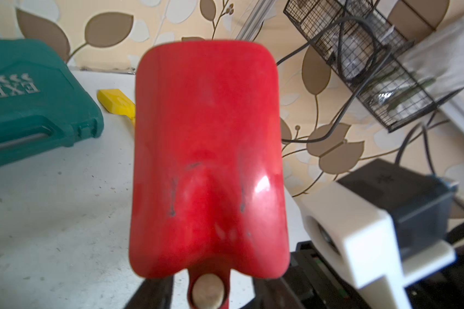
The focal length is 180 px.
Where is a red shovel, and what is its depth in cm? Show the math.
Pixel: (208, 225)
Endpoints: (133, 186), (283, 183)
Span in the image = sqrt((283 - 133)**2 + (186 - 183)**2) = 150 px
True span ~ 6.5 cm
Distance = focal length * true span / span in the image = 180 * 6.5 / 150 = 7.8 cm
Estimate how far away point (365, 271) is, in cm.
7.4
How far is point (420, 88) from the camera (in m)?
0.338
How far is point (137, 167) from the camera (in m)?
0.082
